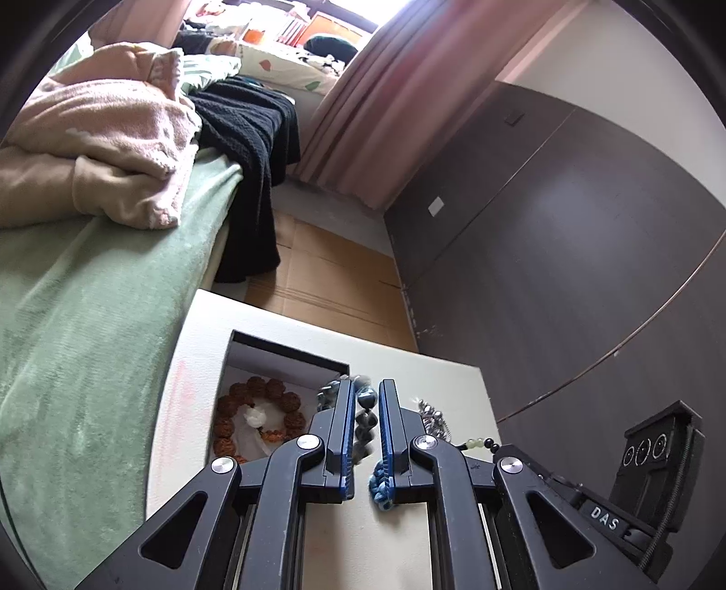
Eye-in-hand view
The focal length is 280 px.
Q: Can you measure the surface at (523, 385) to the surface at (157, 198)?
A: ~86.4 cm
Q: The surface at (149, 415): less than 40 cm from camera? Yes or no?
A: Yes
Q: The surface at (488, 218) — depth?
A: ~93.0 cm
Q: Could you figure out which of the surface at (157, 198) and the surface at (379, 527) is farther away?
A: The surface at (157, 198)
Q: need distance the surface at (379, 527) to the surface at (252, 311)
A: ~24.7 cm
Q: How far does the camera sit from the surface at (252, 311)?
A: ~27.4 cm
